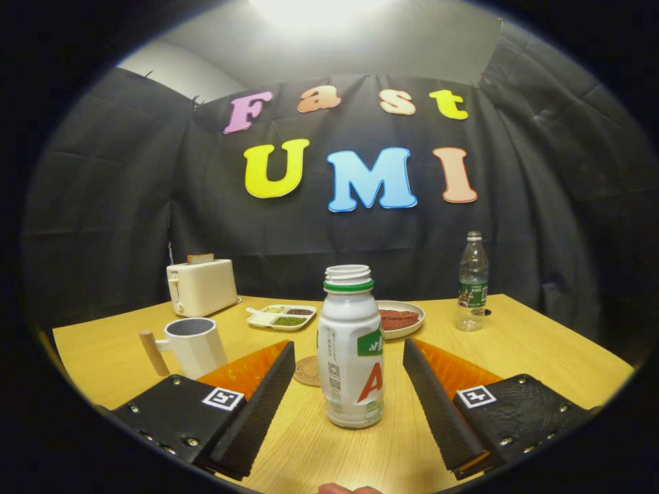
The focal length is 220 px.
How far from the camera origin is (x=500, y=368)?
0.21 metres

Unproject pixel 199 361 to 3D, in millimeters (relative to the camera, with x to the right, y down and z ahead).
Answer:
(-165, 156, 208)

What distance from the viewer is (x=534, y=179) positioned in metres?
0.55

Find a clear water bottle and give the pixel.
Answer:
[473,281]

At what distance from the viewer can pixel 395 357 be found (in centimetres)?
31.3

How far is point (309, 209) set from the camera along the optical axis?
34.47 inches

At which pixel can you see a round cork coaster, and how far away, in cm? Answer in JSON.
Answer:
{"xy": [308, 372], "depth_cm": 27.3}

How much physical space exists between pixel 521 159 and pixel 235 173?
1272 millimetres

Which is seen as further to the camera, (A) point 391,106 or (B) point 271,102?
(B) point 271,102

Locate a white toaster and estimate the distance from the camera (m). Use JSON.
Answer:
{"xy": [201, 286], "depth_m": 0.544}

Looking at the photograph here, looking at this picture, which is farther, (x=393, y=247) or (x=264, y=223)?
(x=264, y=223)

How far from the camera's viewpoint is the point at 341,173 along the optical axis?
2.799ft

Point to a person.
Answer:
[329,490]

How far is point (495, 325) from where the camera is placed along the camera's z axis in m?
0.36

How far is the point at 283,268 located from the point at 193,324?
0.63 m

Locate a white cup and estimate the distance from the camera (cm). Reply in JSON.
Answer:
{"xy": [193, 345], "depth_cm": 20.7}

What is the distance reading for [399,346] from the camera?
35.2 centimetres

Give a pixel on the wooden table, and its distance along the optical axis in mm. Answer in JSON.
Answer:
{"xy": [525, 350], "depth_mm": 229}

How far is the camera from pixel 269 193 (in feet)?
2.98

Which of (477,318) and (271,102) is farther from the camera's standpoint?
(271,102)

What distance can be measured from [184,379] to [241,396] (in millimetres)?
32

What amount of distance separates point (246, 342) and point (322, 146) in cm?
86.5

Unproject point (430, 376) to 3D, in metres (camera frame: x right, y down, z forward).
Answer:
(0.048, 0.073, 0.085)
